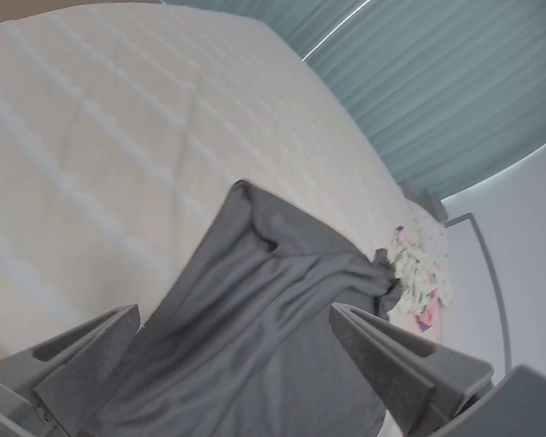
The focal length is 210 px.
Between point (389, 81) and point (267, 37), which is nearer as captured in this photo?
point (267, 37)

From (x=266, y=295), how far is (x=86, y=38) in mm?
438

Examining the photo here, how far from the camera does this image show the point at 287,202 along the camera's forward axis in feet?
1.049

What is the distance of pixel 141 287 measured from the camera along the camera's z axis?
14.5 cm

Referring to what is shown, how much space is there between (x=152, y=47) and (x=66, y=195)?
303mm

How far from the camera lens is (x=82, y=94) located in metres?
0.143

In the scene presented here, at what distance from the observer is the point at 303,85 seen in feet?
2.361

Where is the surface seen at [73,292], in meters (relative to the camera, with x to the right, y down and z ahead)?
(-0.143, 0.058, 0.105)

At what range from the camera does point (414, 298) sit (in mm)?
598

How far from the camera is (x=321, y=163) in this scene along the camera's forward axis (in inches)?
19.62

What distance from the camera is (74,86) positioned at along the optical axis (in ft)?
0.448

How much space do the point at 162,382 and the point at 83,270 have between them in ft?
0.360

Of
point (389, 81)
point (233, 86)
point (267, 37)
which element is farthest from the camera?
point (389, 81)

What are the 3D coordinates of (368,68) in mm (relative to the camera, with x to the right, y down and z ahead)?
(709, -1022, 1211)

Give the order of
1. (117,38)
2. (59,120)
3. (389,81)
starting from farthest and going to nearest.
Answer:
(389,81) > (117,38) > (59,120)

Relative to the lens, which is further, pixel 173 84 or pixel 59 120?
pixel 173 84

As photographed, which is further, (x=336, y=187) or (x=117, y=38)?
(x=336, y=187)

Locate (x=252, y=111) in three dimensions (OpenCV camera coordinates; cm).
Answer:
(-3.4, -20.4, 36.7)

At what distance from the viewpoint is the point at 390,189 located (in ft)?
3.646

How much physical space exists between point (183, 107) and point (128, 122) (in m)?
0.089

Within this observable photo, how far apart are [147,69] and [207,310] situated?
330 millimetres

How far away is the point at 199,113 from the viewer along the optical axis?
264 millimetres

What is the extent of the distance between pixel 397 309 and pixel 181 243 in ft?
2.147
